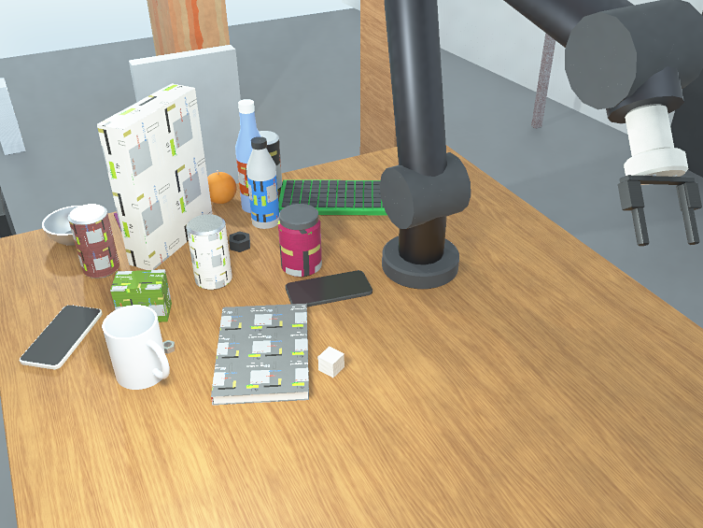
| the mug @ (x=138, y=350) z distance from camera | 101 cm. |
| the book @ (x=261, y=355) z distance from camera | 108 cm. |
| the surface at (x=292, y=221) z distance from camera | 122 cm. |
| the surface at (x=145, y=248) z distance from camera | 127 cm. |
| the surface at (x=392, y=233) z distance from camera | 140 cm. |
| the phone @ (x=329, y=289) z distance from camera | 124 cm. |
